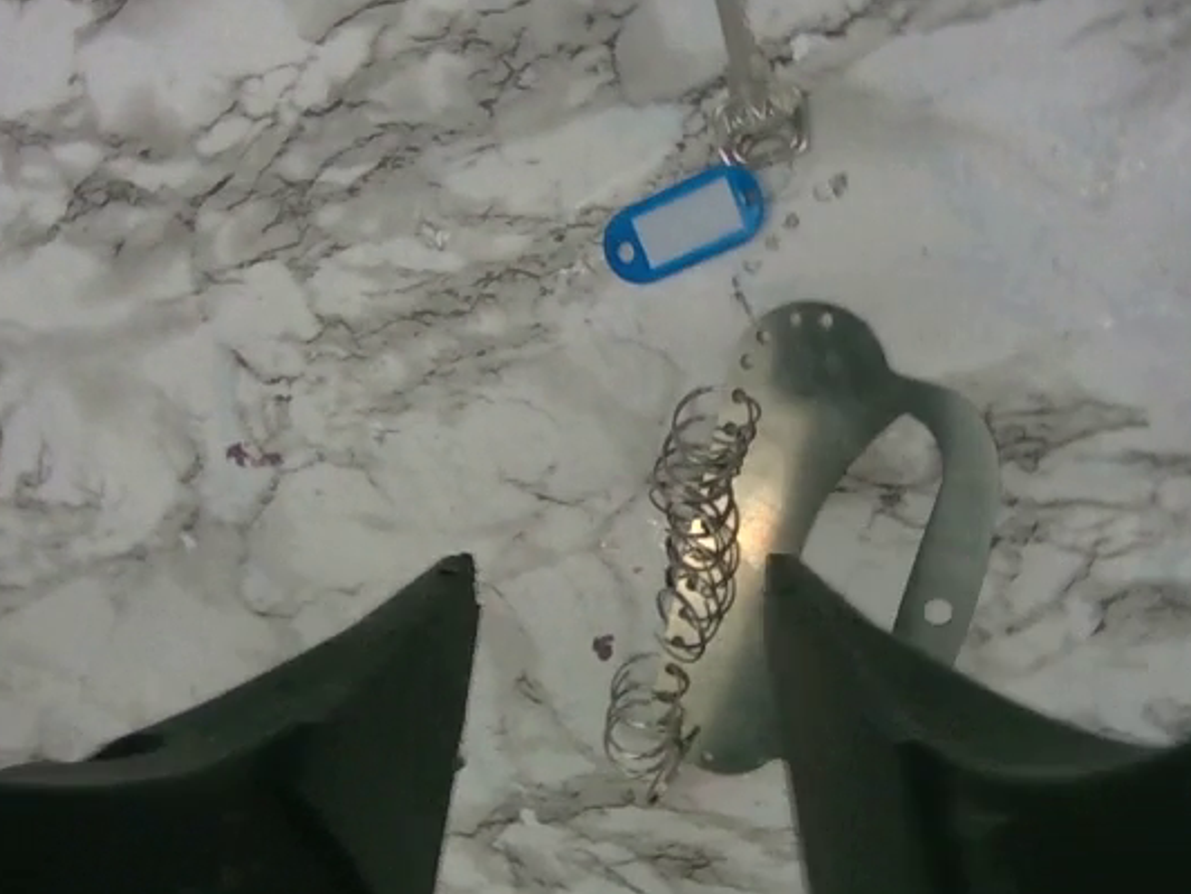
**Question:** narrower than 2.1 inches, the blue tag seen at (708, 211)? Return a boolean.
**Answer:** True

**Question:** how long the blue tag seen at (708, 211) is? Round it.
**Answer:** ~2 inches

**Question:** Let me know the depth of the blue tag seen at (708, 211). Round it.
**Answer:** ~10 inches

